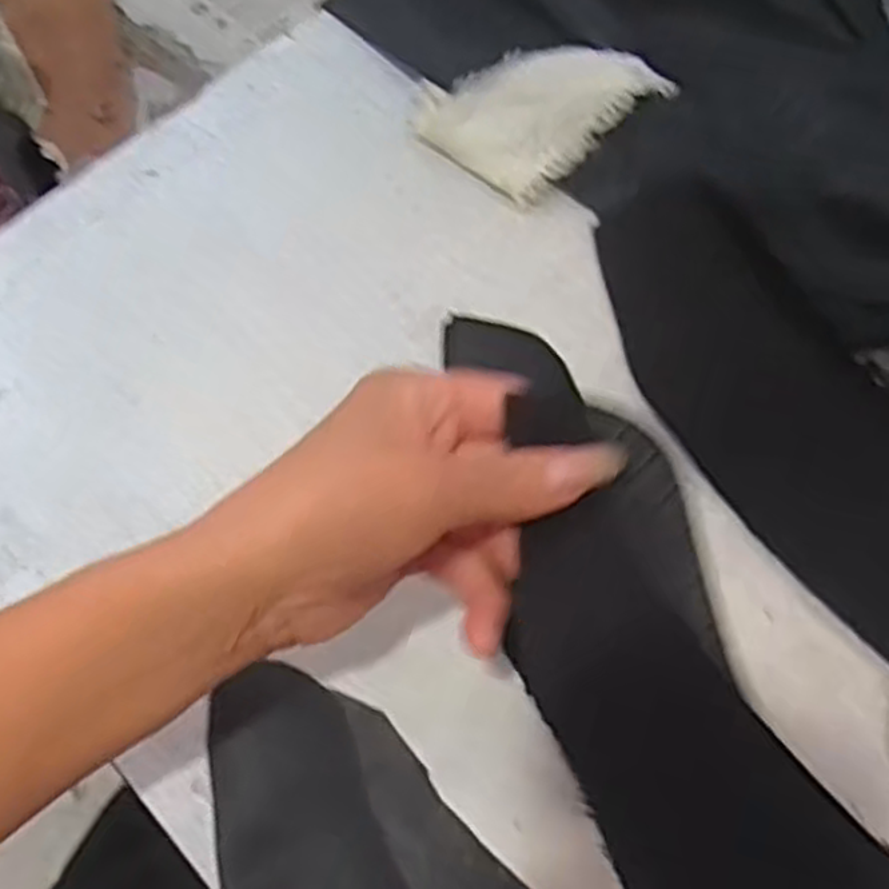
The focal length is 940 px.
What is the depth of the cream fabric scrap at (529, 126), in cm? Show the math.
Opposite edges: (420, 94), (676, 94)
Physical size: about 11.6 cm
Apparent size = 676 - 420 = 256 px
Depth = focal length * physical size / apparent size = 940 * 11.6 / 256 = 42.6 cm
